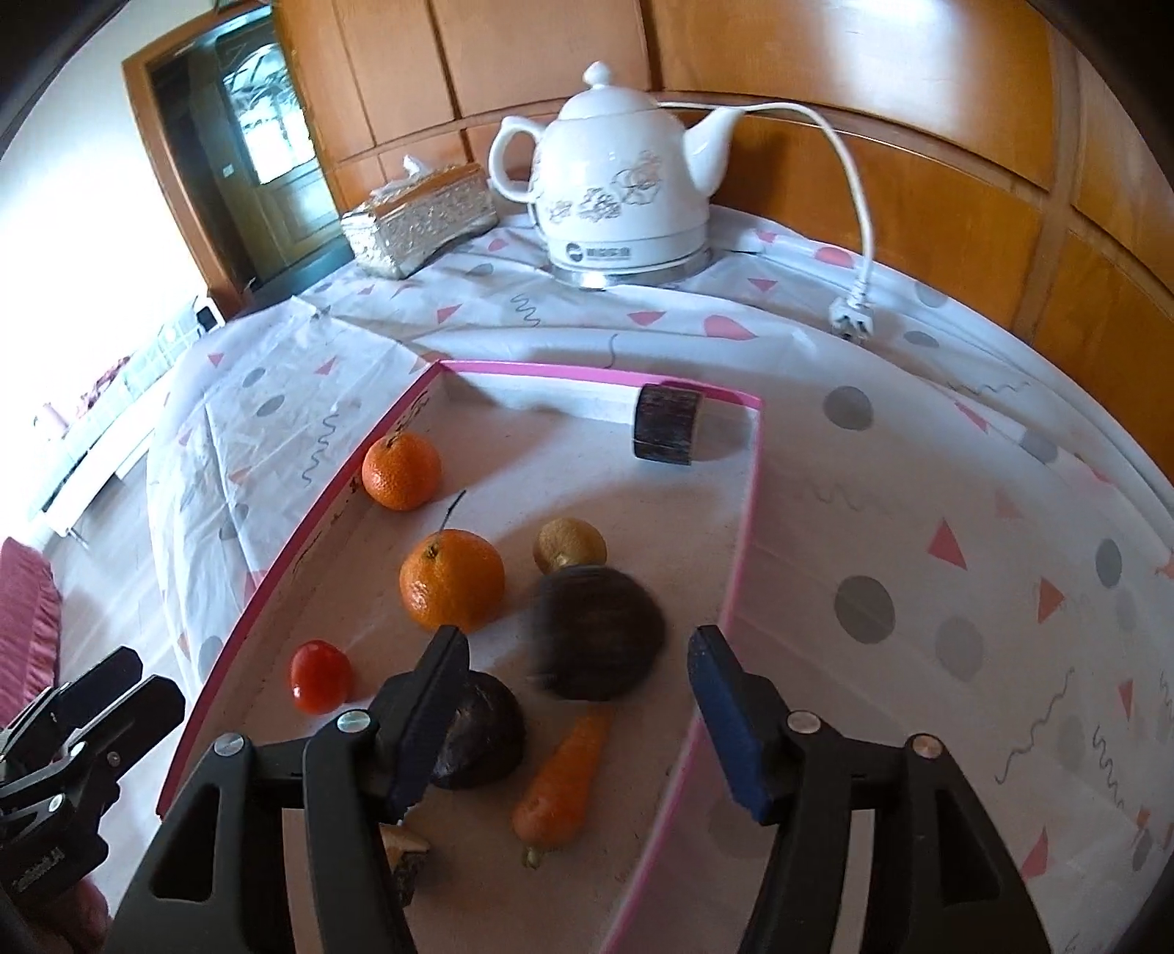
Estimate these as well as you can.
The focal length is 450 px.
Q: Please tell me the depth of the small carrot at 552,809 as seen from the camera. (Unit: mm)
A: 113mm
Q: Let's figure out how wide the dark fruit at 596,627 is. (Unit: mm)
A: 45mm
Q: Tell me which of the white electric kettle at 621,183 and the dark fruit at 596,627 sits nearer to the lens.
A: The dark fruit
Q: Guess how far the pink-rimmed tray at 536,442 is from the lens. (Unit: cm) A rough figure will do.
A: 23cm
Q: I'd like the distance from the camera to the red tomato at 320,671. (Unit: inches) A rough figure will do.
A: 6in
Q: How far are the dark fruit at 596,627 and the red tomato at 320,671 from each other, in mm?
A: 109mm
